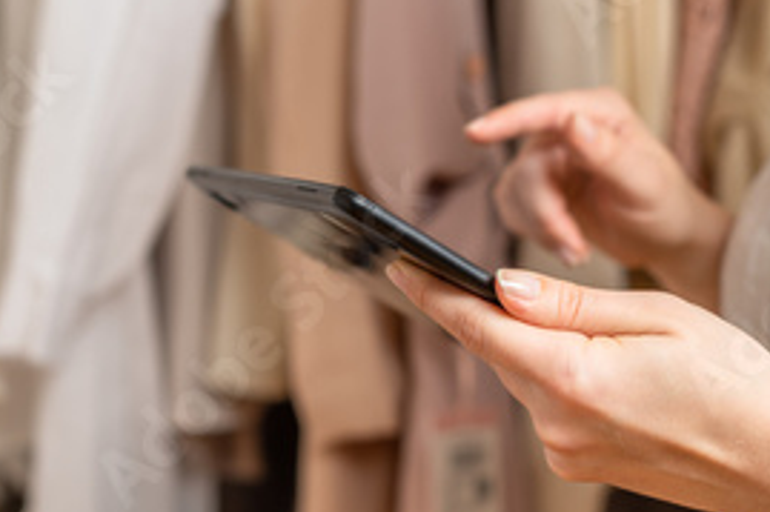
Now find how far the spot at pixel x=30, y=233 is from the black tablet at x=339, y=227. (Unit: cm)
49 cm
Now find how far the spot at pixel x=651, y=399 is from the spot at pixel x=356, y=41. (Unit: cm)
53 cm
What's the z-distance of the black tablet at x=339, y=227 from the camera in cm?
91 cm
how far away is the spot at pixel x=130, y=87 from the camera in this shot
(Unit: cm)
138 cm
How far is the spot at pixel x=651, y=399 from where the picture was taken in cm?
85 cm
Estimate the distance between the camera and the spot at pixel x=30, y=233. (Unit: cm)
136 cm
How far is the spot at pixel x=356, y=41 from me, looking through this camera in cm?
131 cm
